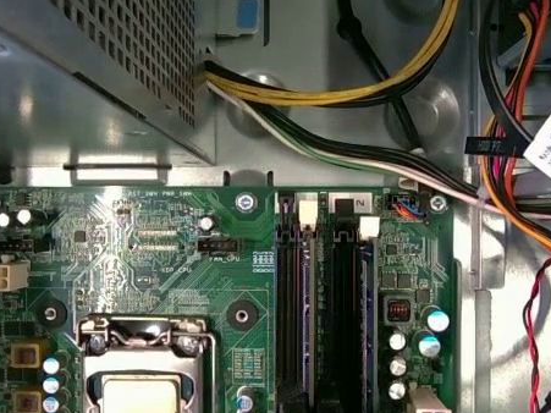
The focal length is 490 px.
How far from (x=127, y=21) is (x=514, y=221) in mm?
133

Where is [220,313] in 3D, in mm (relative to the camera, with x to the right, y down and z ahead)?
(-21, 41, 185)

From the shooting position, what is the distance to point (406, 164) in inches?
7.07

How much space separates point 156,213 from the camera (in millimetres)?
188

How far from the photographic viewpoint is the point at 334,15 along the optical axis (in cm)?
19.6

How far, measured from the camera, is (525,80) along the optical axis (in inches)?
5.79

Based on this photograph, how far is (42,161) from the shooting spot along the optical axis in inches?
7.10

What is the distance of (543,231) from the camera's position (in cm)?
16.2

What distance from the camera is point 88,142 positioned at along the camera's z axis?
0.448 ft

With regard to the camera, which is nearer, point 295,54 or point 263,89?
point 263,89

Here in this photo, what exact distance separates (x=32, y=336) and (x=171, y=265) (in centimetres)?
6.1

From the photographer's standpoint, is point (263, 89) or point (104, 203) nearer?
point (263, 89)

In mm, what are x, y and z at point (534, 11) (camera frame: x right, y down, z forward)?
(78, -59, 145)

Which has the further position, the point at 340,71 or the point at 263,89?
the point at 340,71

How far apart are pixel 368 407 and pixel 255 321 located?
0.051m

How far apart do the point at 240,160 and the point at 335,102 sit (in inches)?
1.99

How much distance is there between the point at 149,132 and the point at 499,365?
6.30 inches

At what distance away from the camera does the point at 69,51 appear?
7.1cm

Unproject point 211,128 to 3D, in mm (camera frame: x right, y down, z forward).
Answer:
(-24, -30, 186)

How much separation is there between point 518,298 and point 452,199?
49 millimetres

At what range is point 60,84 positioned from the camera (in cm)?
7.6
